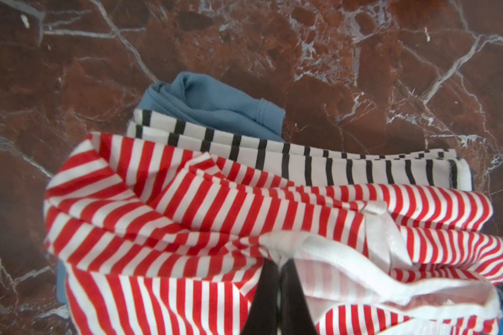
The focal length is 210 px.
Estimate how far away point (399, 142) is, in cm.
18.8
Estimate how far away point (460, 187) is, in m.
0.173
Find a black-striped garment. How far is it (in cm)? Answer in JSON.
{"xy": [303, 159], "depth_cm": 16.2}
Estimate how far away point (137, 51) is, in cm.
16.4
